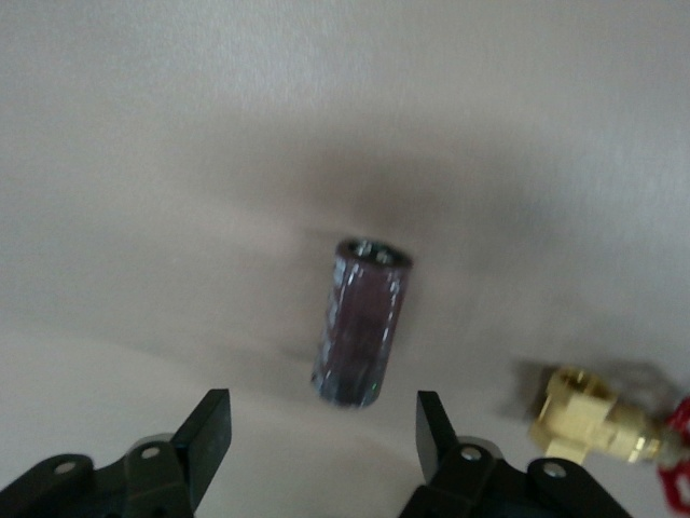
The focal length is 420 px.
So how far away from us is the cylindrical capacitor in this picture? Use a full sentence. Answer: Along the camera's viewing axis, the cylindrical capacitor is 6.2 in out.
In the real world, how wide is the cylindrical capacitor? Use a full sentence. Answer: A gripper closing on the cylindrical capacitor needs an opening of about 1.1 in.
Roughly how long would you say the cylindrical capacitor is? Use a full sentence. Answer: Along its longest axis, the cylindrical capacitor measures 2.7 in.
